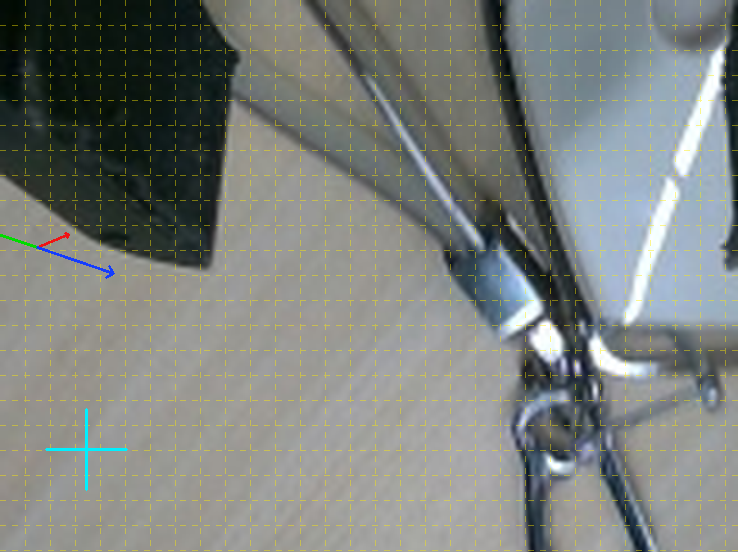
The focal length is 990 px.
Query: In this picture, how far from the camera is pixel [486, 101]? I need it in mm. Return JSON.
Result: {"result_mm": 150}
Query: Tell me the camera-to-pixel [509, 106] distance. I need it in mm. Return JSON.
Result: {"result_mm": 139}
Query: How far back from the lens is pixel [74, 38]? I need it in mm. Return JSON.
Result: {"result_mm": 81}
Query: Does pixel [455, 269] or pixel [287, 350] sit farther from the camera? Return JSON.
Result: {"result": "pixel [287, 350]"}
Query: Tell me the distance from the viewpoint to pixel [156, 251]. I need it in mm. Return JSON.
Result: {"result_mm": 102}
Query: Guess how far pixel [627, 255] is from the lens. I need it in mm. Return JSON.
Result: {"result_mm": 143}
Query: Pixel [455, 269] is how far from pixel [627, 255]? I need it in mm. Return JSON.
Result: {"result_mm": 26}
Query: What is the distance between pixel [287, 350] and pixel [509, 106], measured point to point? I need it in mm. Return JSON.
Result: {"result_mm": 59}
